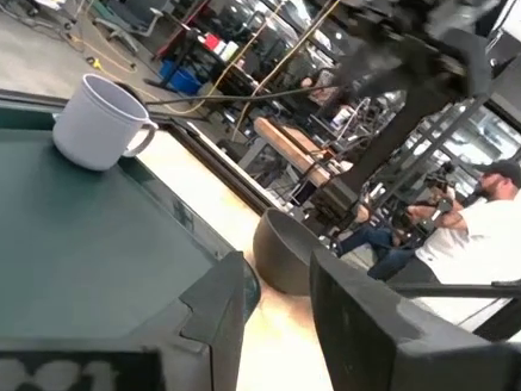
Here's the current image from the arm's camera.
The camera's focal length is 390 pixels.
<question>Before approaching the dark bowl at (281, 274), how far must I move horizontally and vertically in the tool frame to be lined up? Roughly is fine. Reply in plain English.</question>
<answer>It's 4 cm to the right and 22 cm down in the gripper's frame.</answer>
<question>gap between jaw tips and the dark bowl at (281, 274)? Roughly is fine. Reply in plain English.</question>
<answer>The dark bowl is 43 cm away.</answer>
